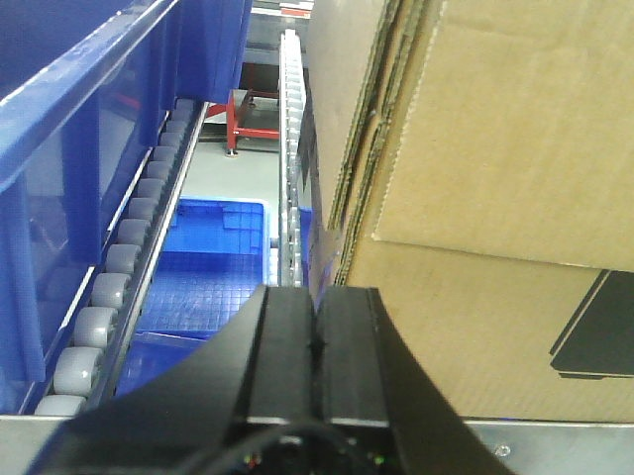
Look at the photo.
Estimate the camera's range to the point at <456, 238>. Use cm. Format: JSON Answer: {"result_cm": 20.9}
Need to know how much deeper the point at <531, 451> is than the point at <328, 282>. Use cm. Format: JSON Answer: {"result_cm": 5.2}
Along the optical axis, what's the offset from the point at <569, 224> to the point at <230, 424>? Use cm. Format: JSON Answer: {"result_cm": -14.6}
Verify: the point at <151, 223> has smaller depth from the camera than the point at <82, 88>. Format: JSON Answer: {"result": false}
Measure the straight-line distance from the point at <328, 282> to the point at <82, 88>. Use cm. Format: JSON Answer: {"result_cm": 15.5}
